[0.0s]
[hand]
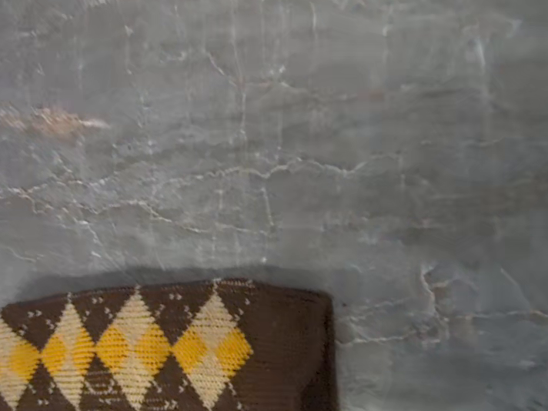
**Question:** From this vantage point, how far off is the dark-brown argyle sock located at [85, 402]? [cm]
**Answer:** 17.2

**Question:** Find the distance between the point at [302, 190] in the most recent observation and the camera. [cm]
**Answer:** 18.1

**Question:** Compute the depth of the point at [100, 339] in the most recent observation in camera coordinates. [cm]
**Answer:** 17.2

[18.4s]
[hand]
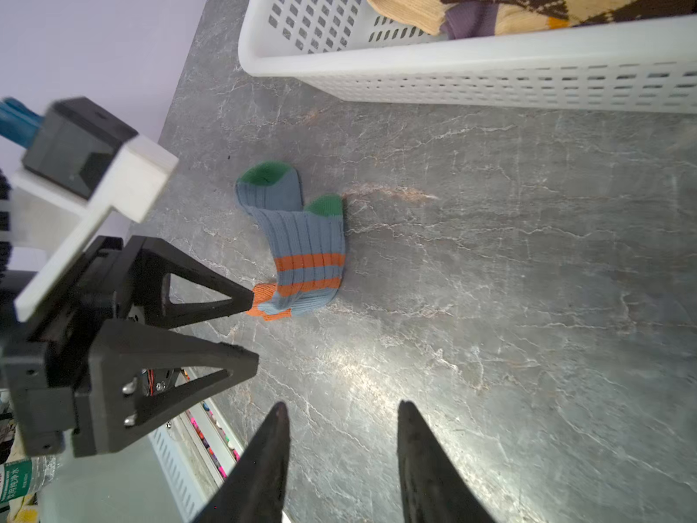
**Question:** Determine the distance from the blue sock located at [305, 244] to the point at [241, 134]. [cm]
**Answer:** 24.6

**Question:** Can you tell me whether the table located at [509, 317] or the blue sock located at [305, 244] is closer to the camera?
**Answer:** table

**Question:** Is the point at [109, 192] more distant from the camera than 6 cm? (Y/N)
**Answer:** Y.

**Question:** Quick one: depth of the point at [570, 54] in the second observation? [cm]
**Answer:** 11.1

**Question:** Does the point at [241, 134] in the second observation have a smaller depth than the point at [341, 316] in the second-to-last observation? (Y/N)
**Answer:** N.

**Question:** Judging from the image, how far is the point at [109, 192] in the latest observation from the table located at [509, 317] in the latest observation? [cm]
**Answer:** 22.7

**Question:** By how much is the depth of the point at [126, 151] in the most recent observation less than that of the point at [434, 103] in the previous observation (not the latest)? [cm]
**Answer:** 6.0

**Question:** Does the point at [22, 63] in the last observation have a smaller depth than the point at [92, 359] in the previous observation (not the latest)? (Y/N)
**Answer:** N.

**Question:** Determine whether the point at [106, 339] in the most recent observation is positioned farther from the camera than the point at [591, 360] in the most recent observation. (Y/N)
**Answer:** N.

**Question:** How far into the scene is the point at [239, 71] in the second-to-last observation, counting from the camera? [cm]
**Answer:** 19.2

